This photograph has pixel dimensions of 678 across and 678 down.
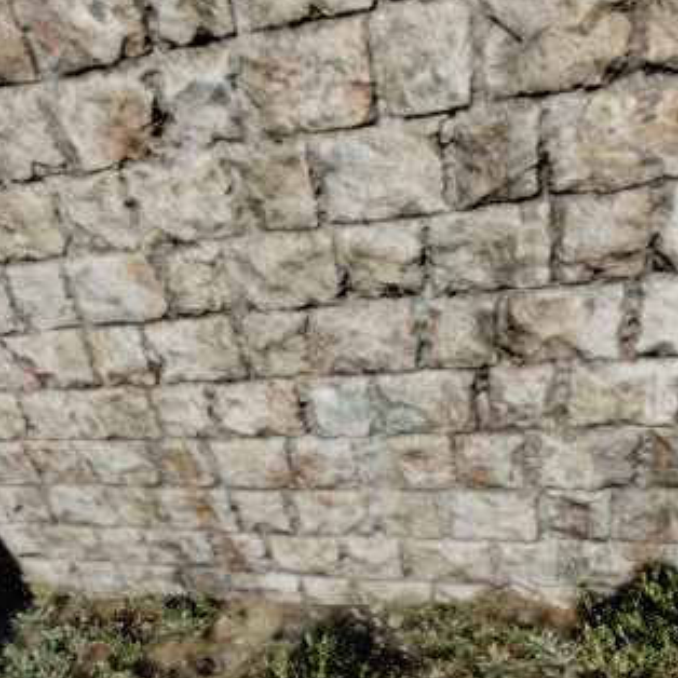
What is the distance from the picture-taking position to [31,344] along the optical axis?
4.84 meters

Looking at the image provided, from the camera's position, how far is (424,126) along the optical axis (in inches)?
145

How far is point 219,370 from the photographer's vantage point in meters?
4.60

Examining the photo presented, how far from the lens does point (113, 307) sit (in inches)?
179

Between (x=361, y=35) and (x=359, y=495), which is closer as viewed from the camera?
(x=361, y=35)

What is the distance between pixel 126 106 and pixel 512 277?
226cm

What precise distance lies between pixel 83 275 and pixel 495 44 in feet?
8.83

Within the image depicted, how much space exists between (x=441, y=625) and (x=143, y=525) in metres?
2.59

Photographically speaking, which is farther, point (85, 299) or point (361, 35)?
point (85, 299)

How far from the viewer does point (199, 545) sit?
5565 millimetres

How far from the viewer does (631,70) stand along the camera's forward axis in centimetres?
342

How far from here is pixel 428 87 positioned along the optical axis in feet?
11.8

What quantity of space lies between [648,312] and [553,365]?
561 mm

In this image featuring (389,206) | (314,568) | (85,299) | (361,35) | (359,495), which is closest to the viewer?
(361,35)

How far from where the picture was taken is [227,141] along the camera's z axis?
3.90m

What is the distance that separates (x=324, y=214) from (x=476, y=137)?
86 centimetres

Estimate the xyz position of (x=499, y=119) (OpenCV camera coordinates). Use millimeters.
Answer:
(751, -995, 3612)

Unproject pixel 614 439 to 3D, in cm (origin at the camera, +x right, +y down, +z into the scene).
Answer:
(168, 65, 430)

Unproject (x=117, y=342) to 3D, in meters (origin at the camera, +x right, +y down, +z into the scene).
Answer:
(-1.51, 0.05, 4.67)

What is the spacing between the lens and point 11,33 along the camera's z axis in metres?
3.87

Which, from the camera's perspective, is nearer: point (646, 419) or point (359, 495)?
point (646, 419)

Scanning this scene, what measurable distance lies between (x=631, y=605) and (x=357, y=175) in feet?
10.7

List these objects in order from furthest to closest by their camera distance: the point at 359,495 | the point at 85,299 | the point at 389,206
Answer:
the point at 359,495, the point at 85,299, the point at 389,206
